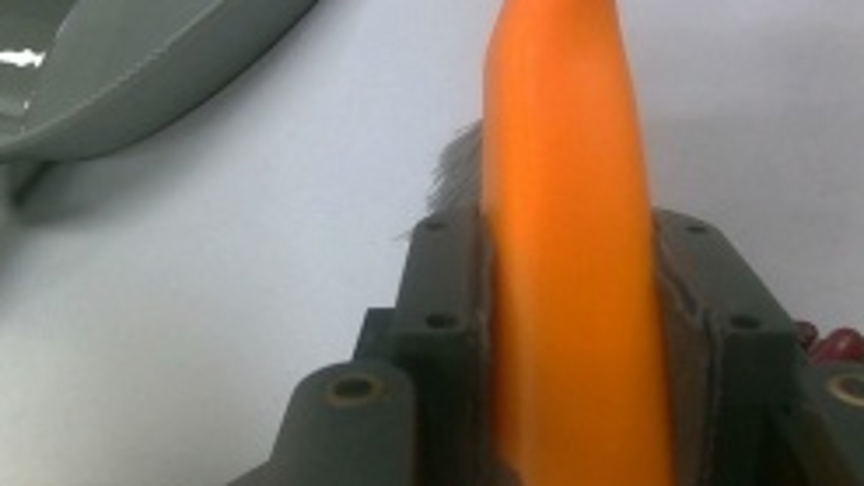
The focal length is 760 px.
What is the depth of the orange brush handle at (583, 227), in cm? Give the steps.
Real span ≈ 2.1 cm
Edge pixels: (484, 227), (652, 227)
Span in the image = 652 - 484 = 168 px
Distance = focal length * real span / span in the image = 760 * 2.1 / 168 = 9.5 cm
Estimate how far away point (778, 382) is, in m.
0.074
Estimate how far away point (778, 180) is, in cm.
15.0
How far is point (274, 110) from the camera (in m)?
0.239
